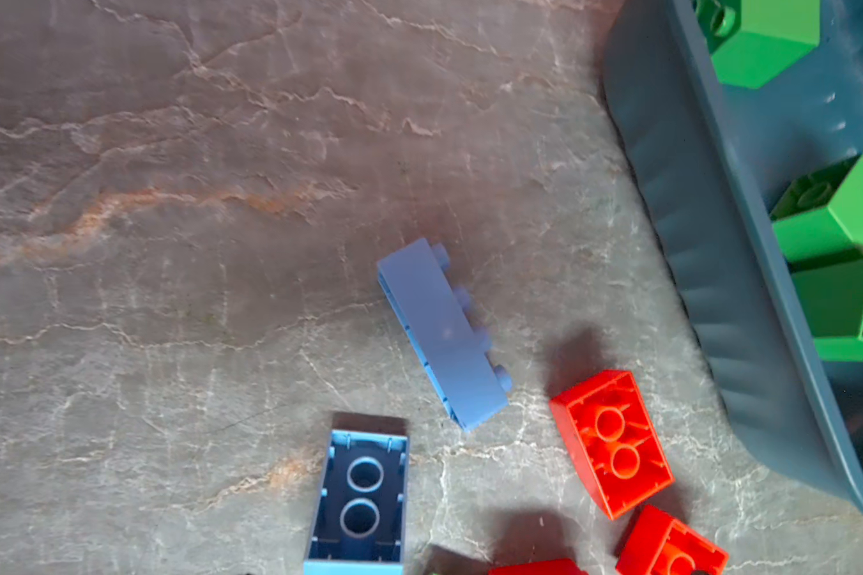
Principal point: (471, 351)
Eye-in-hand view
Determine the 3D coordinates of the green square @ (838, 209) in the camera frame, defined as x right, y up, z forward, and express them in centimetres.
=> (15.5, 5.6, 18.1)
